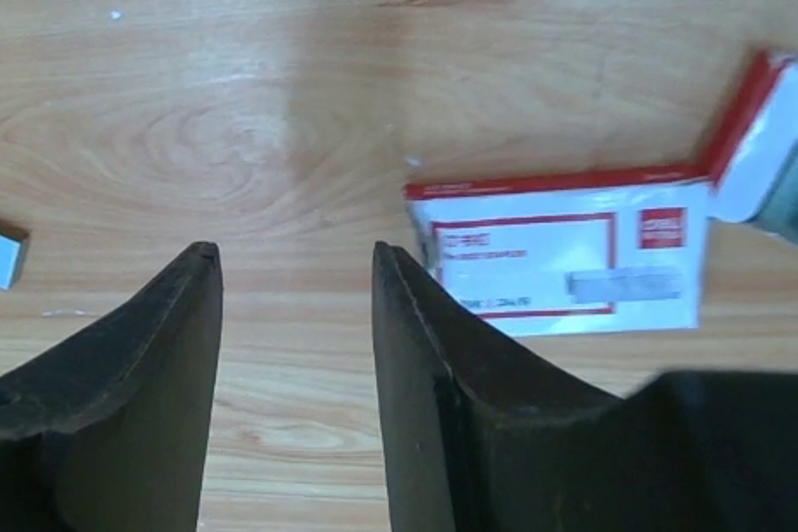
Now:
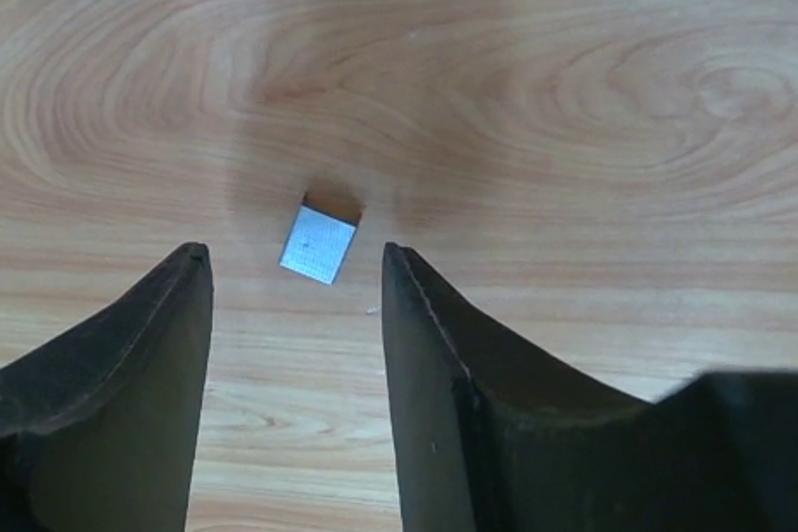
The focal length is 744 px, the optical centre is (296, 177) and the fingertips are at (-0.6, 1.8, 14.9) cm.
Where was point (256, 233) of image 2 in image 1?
out of view
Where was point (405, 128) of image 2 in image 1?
[51, 170]
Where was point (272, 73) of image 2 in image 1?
out of view
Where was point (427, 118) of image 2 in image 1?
[65, 163]
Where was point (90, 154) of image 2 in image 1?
out of view
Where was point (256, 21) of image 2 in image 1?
out of view
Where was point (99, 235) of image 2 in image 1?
out of view
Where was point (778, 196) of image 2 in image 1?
[298, 220]
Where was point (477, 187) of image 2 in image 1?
[104, 214]
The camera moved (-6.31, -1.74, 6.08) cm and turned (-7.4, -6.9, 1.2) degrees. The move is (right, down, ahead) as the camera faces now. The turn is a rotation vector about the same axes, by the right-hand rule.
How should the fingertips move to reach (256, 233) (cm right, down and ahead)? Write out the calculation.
Same point in image 1: out of view, so can't triangulate
Estimated depth: about 16.5 cm
Right of the camera = (x - centre x) * depth / focal length = (256 - 296) * 16.5 / 744 = -0.9 cm
Down from the camera = (y - centre y) * depth / focal length = (233 - 177) * 16.5 / 744 = 1.2 cm
From the fingertips = (right, down, depth) - fingertips = (-0.9, 1.2, 16.5) - (-0.6, 1.8, 14.9) = (-0.3, -0.6, 1.6) cm
Between the fingers? maybe
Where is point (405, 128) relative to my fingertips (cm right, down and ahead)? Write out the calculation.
Same point in image 1: (51, 170)
Lens distortion: small
With the camera's turn undone = (51, 170) rotated by (7.4, 6.9, -1.2) degrees = (144, 79)
Shift in x = 144 - 405 = -261 px
Pixels from centre = 144 - 296 = -152 px
Depth = (focal length * move right - pixels from centre * move ahead) / shift = (744 * (-6.31) - (-152) * 6.08) / (-261) = (-4694.64 - (-924.16)) / (-261) = -3770.48 / (-261) = 14.4 cm
Right of the camera = (x - centre x) * depth / focal length = (405 - 296) * 14.4 / 744 = 2.1 cm
Down from the camera = (y - centre y) * depth / focal length = (128 - 177) * 14.4 / 744 = -0.9 cm
From the fingertips = (right, down, depth) - fingertips = (2.1, -0.9, 14.4) - (-0.6, 1.8, 14.9) = (2.7, -2.7, -0.5) cm
Between the fingers? no
